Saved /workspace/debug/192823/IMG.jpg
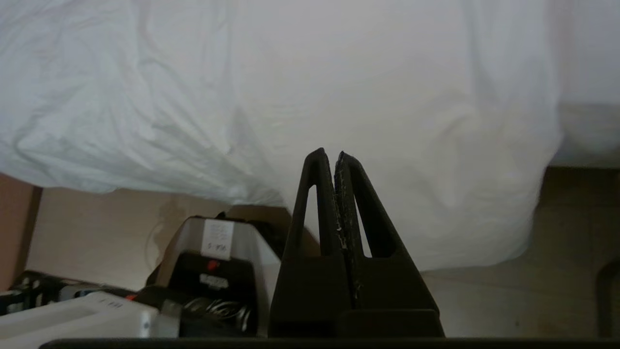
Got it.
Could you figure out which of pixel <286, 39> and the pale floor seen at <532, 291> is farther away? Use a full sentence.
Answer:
As for pixel <286, 39> and the pale floor seen at <532, 291>, the farther away is the pale floor seen at <532, 291>.
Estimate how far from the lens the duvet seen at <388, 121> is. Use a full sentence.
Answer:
The distance from the camera to the duvet seen at <388, 121> is 12.7in.
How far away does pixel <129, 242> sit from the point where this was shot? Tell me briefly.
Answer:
The estimated depth of pixel <129, 242> from the camera is 57.2in.
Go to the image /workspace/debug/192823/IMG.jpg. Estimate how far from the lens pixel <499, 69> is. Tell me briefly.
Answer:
Pixel <499, 69> lies at roughly 10.3in from the camera.
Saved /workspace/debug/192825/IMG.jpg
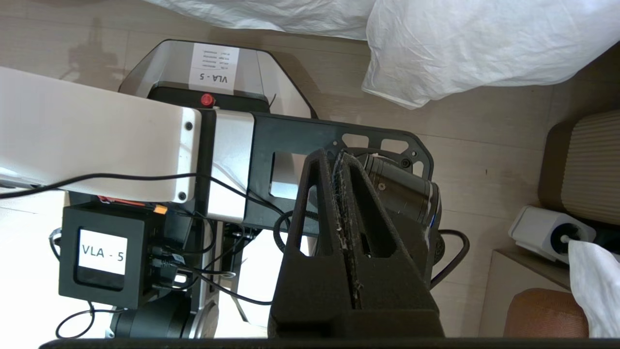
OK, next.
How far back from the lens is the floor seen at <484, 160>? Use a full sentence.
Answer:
The camera sees the floor seen at <484, 160> at a depth of 34.0in.
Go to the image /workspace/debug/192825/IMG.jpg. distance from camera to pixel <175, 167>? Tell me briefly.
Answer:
The depth at pixel <175, 167> is 16.4in.
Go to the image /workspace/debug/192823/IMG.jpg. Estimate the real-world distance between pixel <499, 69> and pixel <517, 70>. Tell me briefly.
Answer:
distance from pixel <499, 69> to pixel <517, 70> is roughly 0.5in
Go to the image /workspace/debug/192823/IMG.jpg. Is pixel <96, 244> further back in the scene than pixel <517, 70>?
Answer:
Yes
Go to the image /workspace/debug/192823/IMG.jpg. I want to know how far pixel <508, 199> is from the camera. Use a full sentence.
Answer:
Relative to the camera, pixel <508, 199> sits at a depth of 12.4in.
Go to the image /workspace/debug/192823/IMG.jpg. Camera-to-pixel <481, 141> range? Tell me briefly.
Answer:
From the lens, pixel <481, 141> is about 11.3in away.
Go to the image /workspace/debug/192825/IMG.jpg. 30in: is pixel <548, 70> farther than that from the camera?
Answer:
No
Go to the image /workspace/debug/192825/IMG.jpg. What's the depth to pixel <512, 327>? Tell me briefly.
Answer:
The distance between the lens and pixel <512, 327> is 20.1in.
